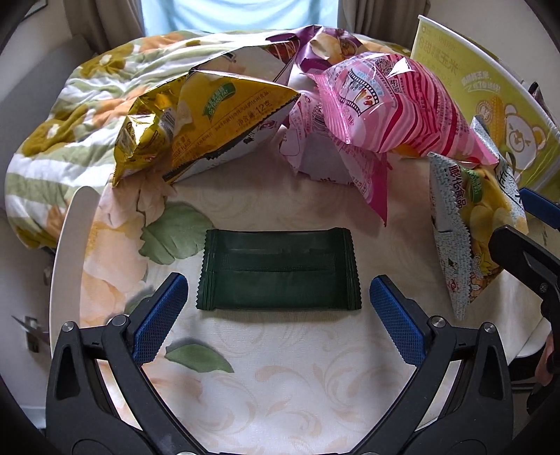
Check which of the spot at (241, 96) and the spot at (330, 216) is farther from the camera.
Answer: The spot at (330, 216).
Roughly how far is the spot at (166, 167) from the spot at (241, 96) in the actual scene?
Answer: Approx. 97 mm.
I need to know which of the spot at (314, 161) and the spot at (460, 159) is farther from the camera.
Answer: The spot at (314, 161).
what is distance of the spot at (401, 329) to the camera
Answer: Approx. 72 mm.
Which would the camera see as farther away: the spot at (166, 167) or the spot at (209, 40)?
Answer: The spot at (209, 40).
Estimate, in the real 3D scene, the distance from the spot at (314, 161) to the spot at (330, 216).
Answer: Approx. 38 mm.
